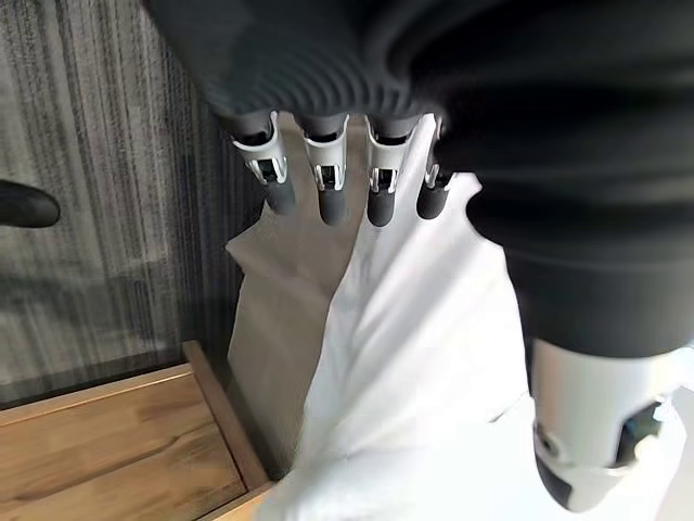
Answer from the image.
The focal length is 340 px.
estimated depth of the spot at pixel (x=259, y=141): 12cm.
the spot at pixel (x=54, y=217) camera depth: 50cm.
the spot at pixel (x=529, y=233) distance to camera: 6cm.
farther of the spot at pixel (x=93, y=429) and the spot at pixel (x=316, y=50): The spot at pixel (x=93, y=429).
distance camera to the spot at pixel (x=265, y=41): 6cm.
